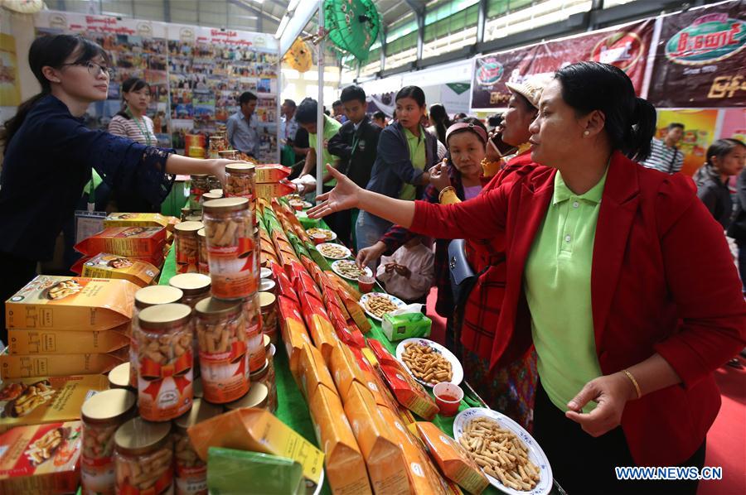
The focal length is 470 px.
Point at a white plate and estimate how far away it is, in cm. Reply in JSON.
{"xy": [438, 350], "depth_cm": 145.7}
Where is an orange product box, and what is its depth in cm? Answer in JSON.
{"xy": [256, 439], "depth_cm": 64.6}
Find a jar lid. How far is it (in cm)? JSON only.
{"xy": [141, 436], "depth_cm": 65.3}
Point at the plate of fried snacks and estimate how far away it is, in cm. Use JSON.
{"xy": [429, 362], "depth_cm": 135.5}
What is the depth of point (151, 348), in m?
0.640
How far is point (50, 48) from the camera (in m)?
1.387
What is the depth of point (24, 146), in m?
1.358
